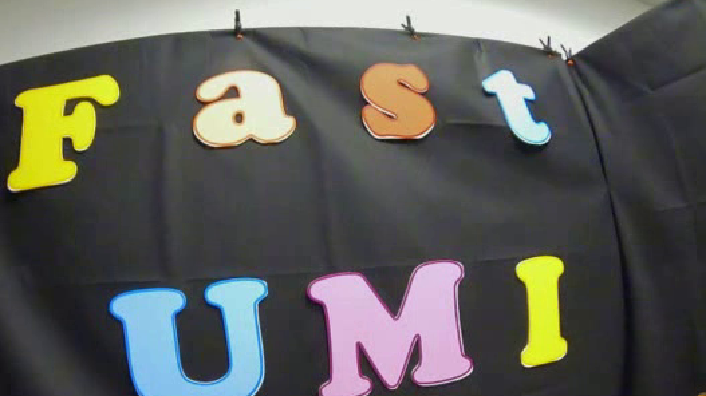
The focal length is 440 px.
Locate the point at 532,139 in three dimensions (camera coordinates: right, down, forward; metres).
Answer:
(0.515, -0.200, 1.140)

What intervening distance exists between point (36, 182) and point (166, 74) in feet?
1.44

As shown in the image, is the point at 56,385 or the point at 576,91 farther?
the point at 576,91

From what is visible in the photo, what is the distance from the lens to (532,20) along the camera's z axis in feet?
4.64

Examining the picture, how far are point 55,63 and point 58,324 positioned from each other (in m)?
0.78

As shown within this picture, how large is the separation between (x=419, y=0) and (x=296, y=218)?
967 millimetres

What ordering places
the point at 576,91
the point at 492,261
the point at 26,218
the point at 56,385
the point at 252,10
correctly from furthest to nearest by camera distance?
the point at 576,91 → the point at 252,10 → the point at 492,261 → the point at 26,218 → the point at 56,385

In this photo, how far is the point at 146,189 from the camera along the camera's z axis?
0.84m

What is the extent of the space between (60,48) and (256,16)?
22.25 inches

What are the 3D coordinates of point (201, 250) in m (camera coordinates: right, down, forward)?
(-0.308, 0.120, 0.827)

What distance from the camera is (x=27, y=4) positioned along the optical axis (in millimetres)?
992

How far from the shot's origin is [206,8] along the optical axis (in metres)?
1.09

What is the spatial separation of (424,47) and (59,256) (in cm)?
112.5

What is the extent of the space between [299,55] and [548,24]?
1060mm

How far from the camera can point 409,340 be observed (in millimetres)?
865

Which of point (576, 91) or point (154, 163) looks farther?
point (576, 91)

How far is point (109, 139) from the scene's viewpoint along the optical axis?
862 mm

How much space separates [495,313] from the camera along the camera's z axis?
937 millimetres

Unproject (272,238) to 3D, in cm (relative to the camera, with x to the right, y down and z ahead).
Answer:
(-16.6, 9.6, 87.3)

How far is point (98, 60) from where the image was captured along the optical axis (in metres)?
0.93

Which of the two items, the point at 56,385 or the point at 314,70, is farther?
the point at 314,70

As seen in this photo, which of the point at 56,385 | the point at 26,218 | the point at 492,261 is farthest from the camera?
the point at 492,261

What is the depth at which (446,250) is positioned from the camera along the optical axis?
0.96 m
